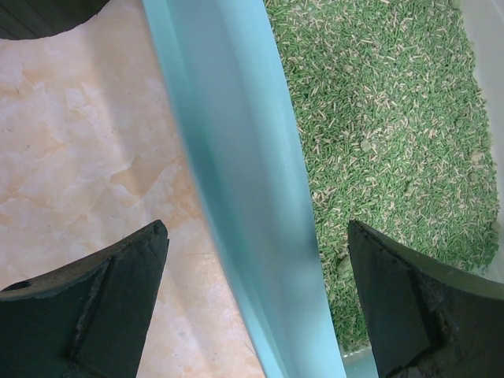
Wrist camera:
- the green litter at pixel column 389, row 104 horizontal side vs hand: Right.
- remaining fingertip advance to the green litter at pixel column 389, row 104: 15.2 cm.
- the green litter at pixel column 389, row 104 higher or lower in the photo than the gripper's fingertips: Higher.
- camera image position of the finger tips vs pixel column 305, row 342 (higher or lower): Higher.
